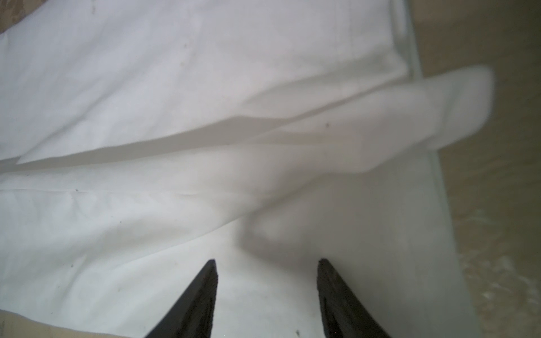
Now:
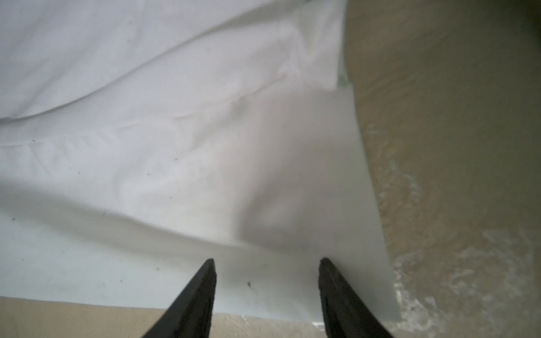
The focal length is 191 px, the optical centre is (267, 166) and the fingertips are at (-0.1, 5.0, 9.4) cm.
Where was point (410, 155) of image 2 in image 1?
[530, 253]
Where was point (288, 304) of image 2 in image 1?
out of view
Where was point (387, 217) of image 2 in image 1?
[492, 321]
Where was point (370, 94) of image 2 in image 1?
[481, 175]
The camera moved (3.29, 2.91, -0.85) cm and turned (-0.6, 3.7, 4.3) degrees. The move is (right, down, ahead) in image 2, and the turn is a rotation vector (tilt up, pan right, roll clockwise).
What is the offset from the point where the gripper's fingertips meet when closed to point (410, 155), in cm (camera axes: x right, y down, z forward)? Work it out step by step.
Match in image 1: (530, 253)
Lens distortion: small
Without the rotation = (530, 253) rotated by (0.6, -3.7, -4.3) degrees = (501, 226)
Shift in x = 501 - 410 = 91 px
Pixels from centre = 501 - 267 = 234 px
Depth = (focal length * move right - pixels from centre * move ahead) / shift = (191 * 3.29 - 234 * (-0.85)) / 91 = (628.39 - (-198.9)) / 91 = 827.29 / 91 = 9.1 cm
Right of the camera = (x - centre x) * depth / focal length = (410 - 267) * 9.1 / 191 = 6.8 cm
Down from the camera = (y - centre y) * depth / focal length = (155 - 166) * 9.1 / 191 = -0.5 cm
Offset = (right, down, depth) - fingertips = (6.8, -0.5, 9.1) - (-0.1, 5.0, 9.4) = (6.9, -5.5, -0.3) cm
Between the fingers? no
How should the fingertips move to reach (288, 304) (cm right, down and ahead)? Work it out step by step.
Match in image 1: out of view, so can't triangulate
Estimated depth ≈ 11.0 cm
Right of the camera ≈ 1.2 cm
Down from the camera ≈ 7.5 cm
Offset = (right, down, depth) - fingertips = (1.2, 7.5, 11.0) - (-0.1, 5.0, 9.4) = (1.3, 2.5, 1.6) cm
Between the fingers? no
